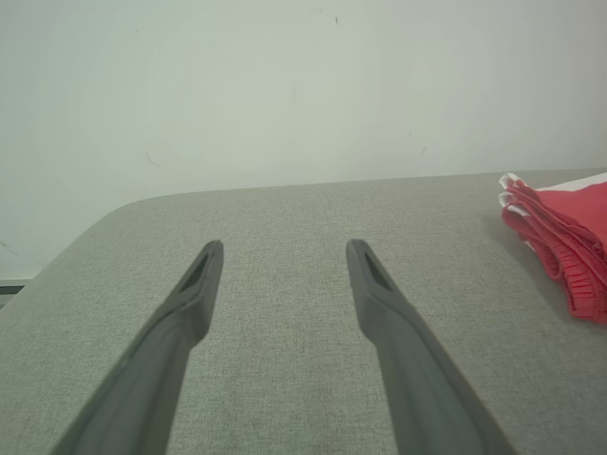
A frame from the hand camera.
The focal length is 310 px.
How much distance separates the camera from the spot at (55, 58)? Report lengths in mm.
576 mm

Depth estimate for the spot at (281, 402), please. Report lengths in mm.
204 mm

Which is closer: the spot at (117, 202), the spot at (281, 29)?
the spot at (281, 29)

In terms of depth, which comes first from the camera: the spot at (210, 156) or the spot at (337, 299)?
the spot at (337, 299)

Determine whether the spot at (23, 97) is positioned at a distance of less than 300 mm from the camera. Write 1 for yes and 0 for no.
0

